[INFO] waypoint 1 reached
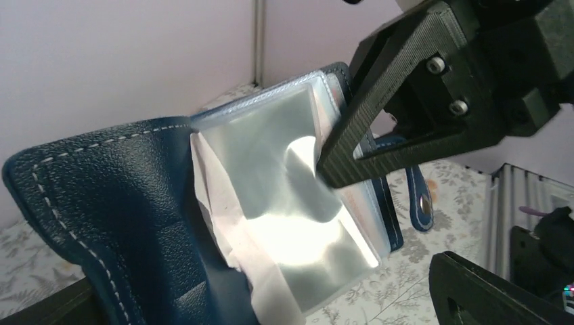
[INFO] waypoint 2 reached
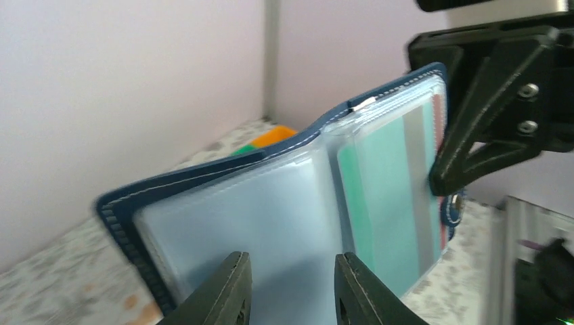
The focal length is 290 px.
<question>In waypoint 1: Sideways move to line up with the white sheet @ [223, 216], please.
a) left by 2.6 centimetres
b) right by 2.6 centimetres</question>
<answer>a</answer>
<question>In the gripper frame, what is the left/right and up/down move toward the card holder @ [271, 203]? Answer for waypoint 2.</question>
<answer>left by 0.8 centimetres / up by 1.9 centimetres</answer>
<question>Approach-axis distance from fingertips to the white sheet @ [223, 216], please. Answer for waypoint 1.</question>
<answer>1.7 centimetres</answer>
